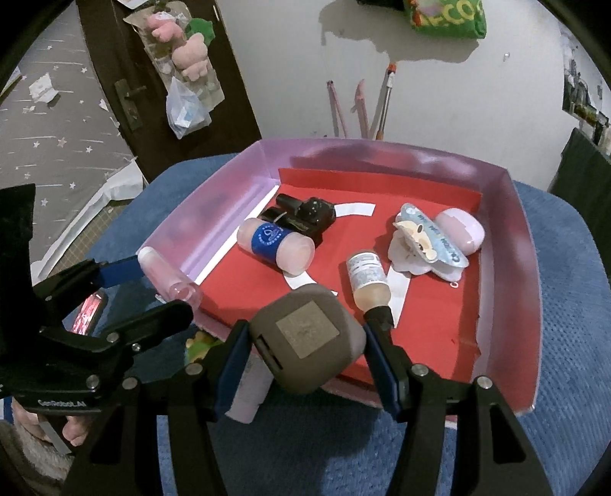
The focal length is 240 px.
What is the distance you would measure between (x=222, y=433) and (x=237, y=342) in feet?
0.357

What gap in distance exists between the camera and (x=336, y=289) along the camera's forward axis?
0.198 m

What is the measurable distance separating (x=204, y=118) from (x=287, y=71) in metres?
0.527

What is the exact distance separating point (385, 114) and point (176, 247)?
1.068 m

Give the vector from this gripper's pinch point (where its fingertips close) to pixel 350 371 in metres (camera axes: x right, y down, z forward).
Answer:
(0.029, 0.036, 0.018)

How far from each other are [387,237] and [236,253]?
0.161 m

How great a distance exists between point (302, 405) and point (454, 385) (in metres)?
0.109

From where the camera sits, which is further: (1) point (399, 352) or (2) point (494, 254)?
(2) point (494, 254)

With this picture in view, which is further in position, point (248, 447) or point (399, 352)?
point (248, 447)

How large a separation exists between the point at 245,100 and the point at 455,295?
150.3cm

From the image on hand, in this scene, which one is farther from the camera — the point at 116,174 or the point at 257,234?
the point at 116,174

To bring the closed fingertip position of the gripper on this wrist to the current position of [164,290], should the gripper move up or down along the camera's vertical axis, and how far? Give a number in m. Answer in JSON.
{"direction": "up", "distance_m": 0.021}

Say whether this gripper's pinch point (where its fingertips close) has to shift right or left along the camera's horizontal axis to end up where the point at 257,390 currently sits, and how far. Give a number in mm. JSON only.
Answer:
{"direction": "left", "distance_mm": 33}

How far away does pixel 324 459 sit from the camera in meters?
0.114

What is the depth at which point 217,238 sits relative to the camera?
0.905ft

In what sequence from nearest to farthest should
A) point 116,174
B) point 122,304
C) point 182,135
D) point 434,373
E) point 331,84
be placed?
point 434,373, point 122,304, point 116,174, point 182,135, point 331,84

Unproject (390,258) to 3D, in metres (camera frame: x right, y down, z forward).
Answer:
(0.074, -0.005, 0.199)

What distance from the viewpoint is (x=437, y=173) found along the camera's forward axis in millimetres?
207

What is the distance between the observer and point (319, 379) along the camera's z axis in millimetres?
97

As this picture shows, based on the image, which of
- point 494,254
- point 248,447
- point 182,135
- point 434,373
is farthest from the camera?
point 182,135

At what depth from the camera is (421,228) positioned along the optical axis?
0.588ft

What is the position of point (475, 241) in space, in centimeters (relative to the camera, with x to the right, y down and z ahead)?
(14.7, -2.0, 16.4)

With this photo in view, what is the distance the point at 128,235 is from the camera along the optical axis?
36.6cm

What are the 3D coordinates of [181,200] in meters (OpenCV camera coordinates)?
(-0.235, -0.122, 0.384)

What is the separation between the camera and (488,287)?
156 millimetres

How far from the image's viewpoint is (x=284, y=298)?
117mm

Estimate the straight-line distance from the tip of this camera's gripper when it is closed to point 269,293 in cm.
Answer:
8.7
